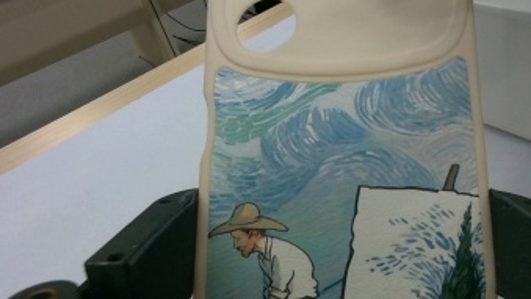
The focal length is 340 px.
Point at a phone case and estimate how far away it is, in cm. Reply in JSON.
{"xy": [343, 280], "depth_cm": 7.7}
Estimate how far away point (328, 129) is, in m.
0.082
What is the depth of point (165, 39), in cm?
164.5
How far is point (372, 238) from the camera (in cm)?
7.9
